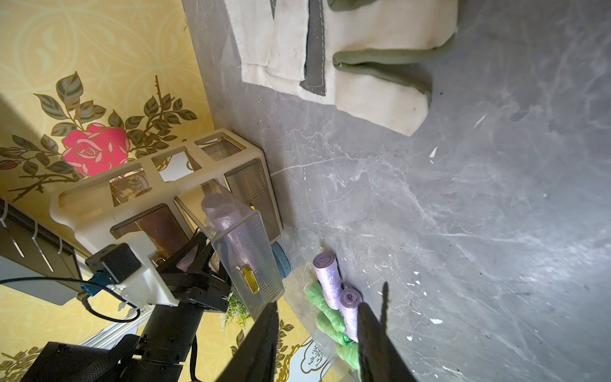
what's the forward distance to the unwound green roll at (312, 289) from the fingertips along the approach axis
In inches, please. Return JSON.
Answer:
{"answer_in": 9.9}
